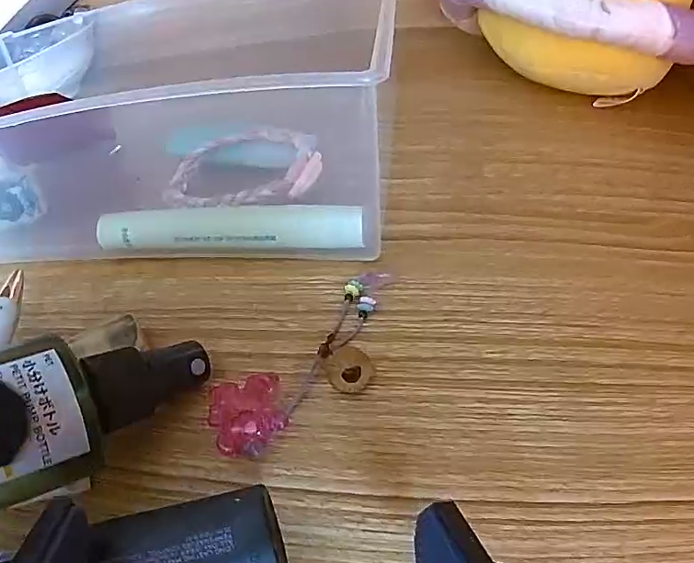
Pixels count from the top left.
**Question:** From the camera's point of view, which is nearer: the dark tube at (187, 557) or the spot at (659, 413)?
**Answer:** The dark tube at (187, 557), I think.

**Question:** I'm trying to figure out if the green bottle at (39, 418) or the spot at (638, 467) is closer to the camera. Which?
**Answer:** The green bottle at (39, 418), by the look of it.

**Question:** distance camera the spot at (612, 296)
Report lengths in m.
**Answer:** It's roughly 0.185m from the lens.

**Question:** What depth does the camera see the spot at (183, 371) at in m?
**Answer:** The camera is 0.158m from the spot at (183, 371).

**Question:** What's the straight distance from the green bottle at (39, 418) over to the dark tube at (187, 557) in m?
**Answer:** Just about 0.047m.

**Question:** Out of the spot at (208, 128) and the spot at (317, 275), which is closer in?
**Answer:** The spot at (208, 128), it seems.

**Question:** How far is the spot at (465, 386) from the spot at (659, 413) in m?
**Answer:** ~0.062m

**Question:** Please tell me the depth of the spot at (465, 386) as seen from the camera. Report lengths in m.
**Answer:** The spot at (465, 386) sits about 0.163m away.

